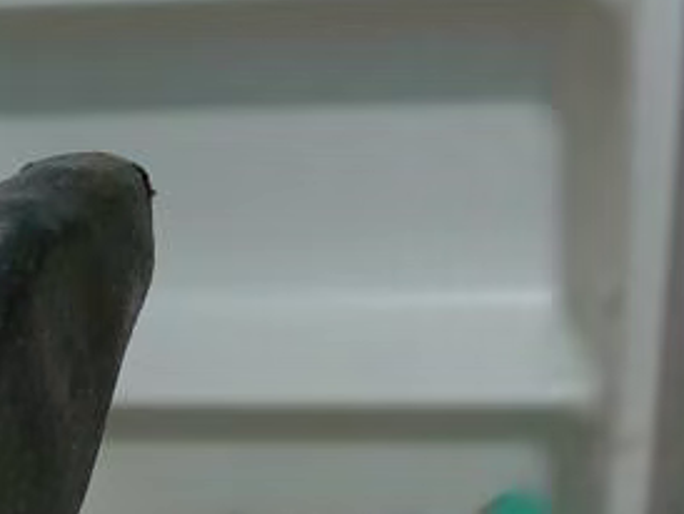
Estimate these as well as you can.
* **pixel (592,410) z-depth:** 488 millimetres
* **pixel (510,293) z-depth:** 514 millimetres
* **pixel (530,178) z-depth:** 473 millimetres
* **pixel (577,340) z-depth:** 502 millimetres
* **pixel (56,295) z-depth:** 77 millimetres
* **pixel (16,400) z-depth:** 72 millimetres
